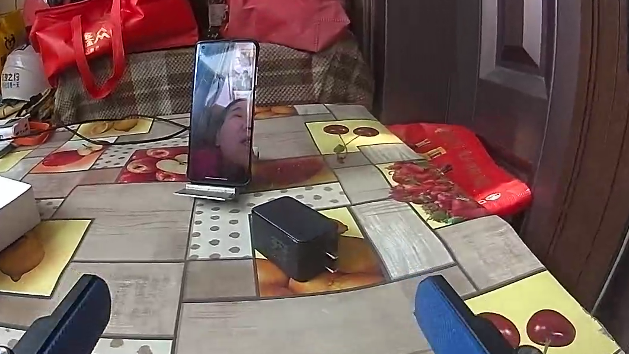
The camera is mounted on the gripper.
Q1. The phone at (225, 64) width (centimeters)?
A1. 7.0 centimeters

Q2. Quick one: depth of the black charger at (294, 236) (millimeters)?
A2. 253 millimeters

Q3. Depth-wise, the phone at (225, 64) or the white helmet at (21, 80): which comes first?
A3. the phone

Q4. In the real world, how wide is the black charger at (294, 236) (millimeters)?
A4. 52 millimeters

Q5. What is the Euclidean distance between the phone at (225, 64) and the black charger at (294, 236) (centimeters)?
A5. 21.8 centimeters

